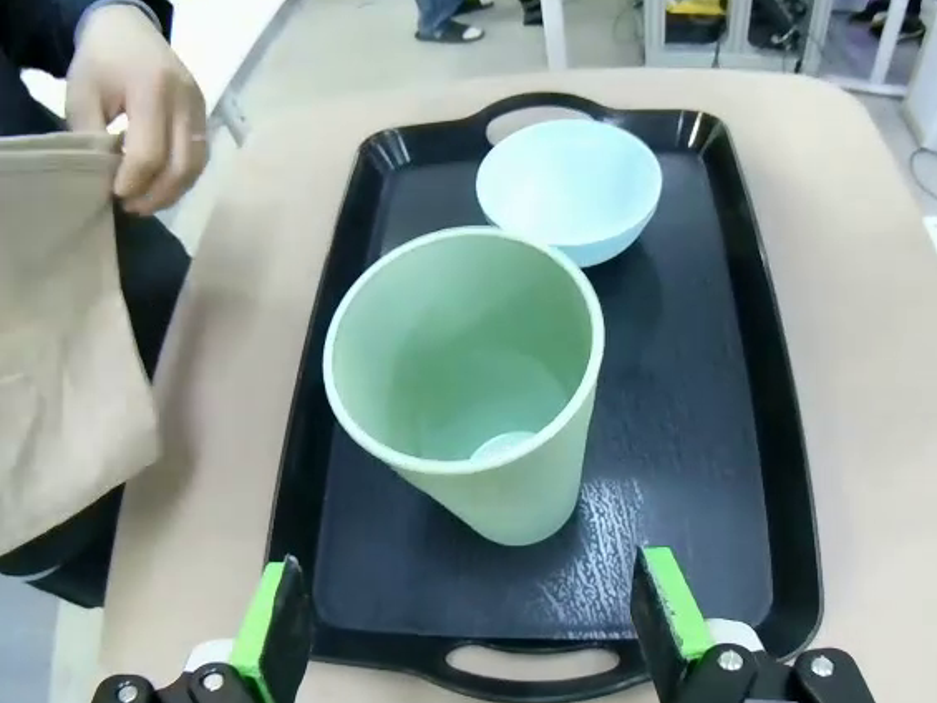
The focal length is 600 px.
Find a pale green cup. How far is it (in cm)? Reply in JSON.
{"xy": [466, 378], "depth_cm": 27.5}
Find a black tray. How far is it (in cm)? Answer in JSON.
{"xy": [699, 372], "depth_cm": 34.6}
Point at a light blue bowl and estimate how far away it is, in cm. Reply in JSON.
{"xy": [571, 188], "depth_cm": 37.7}
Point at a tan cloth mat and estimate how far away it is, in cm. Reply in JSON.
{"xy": [53, 320], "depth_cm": 25.3}
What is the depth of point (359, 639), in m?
0.29
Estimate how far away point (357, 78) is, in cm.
205.4
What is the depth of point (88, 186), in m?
0.24
